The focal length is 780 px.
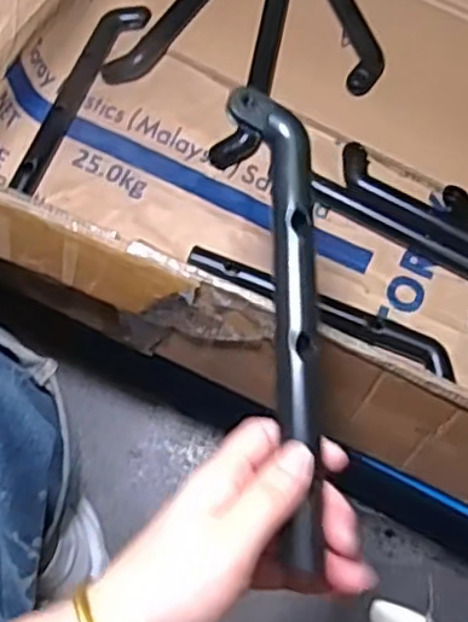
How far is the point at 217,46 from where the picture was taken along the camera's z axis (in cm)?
72.9

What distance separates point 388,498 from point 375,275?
0.932 feet

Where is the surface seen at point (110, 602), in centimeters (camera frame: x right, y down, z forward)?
(-5.2, 12.1, 33.6)

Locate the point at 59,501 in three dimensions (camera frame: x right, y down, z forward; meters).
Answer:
(-0.139, 0.151, 0.631)

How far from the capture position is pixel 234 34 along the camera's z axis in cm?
73.1

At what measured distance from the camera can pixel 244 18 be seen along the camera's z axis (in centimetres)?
73.3

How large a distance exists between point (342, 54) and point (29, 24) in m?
0.296

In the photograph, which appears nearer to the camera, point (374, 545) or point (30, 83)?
point (30, 83)

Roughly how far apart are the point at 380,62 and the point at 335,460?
46.7 cm

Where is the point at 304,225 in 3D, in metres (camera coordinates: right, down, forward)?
(0.037, -0.046, 0.410)

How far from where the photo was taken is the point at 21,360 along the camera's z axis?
63.3 centimetres

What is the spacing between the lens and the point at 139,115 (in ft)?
2.355

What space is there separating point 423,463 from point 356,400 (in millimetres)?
84

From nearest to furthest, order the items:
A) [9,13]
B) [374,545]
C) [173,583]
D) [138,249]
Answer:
1. [173,583]
2. [138,249]
3. [9,13]
4. [374,545]

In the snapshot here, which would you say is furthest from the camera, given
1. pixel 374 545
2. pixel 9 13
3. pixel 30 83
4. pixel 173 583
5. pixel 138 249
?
pixel 374 545

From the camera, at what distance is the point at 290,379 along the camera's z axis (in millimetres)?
388

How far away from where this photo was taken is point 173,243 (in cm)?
69.5

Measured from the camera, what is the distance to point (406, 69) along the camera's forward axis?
73.8cm

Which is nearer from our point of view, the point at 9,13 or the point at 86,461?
the point at 9,13

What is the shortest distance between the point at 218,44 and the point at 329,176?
0.169m

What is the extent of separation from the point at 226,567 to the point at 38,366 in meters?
0.345

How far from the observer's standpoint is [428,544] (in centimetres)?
85.2

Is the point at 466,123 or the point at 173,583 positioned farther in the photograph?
the point at 466,123
